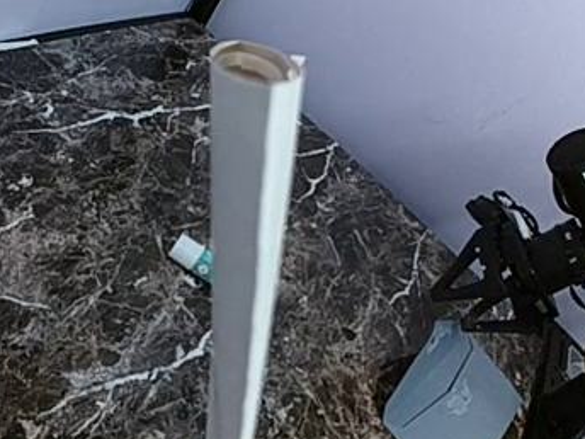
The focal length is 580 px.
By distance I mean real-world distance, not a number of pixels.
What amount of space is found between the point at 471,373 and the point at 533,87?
38.4 cm

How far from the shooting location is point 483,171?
815 mm

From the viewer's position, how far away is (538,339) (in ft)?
2.536

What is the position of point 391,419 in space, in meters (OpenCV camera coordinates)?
(0.094, 0.183, 0.514)

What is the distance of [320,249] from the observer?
2.057 feet

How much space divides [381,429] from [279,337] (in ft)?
0.411

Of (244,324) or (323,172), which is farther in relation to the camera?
(323,172)

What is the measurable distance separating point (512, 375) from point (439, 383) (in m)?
0.152

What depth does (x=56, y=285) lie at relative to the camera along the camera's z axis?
1.349 ft

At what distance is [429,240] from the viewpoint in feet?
2.546

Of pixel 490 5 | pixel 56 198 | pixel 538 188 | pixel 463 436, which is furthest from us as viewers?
pixel 538 188

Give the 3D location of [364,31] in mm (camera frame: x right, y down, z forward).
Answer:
(109, -271, 819)

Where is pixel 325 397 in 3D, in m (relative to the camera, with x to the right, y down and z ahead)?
(0.031, 0.153, 0.489)

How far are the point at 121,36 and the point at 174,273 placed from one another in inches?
14.52

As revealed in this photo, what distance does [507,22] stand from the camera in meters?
0.721

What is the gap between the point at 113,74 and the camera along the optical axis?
2.078 ft

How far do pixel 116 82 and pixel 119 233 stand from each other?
227mm

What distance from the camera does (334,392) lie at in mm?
499

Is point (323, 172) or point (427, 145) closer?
point (323, 172)

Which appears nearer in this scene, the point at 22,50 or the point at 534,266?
the point at 534,266

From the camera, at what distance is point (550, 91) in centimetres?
72.7

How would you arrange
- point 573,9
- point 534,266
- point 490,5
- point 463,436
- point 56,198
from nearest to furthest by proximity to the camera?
1. point 56,198
2. point 534,266
3. point 463,436
4. point 573,9
5. point 490,5

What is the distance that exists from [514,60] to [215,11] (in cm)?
48.3
